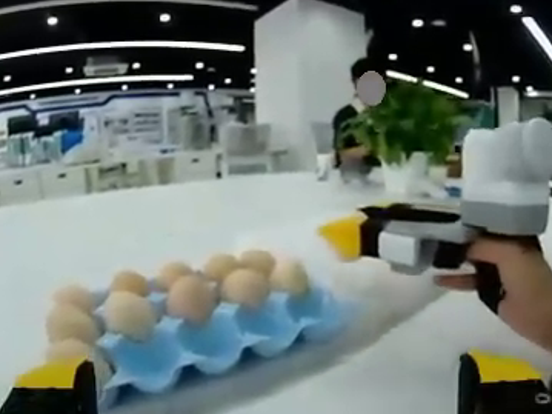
Q1. Point (x=102, y=245) and point (x=399, y=320): distance?
[a] 0.302 m
[b] 0.479 m
[c] 0.759 m
[d] 0.190 m
A1. [b] 0.479 m

Q2. how far away is point (x=102, y=245) from the camera in this shot
[a] 0.510 m
[b] 0.834 m
A2. [a] 0.510 m

Q3. I'm trying to tell which is farther from the camera, point (x=315, y=182) or point (x=34, y=313).
[a] point (x=34, y=313)
[b] point (x=315, y=182)
A3. [b] point (x=315, y=182)

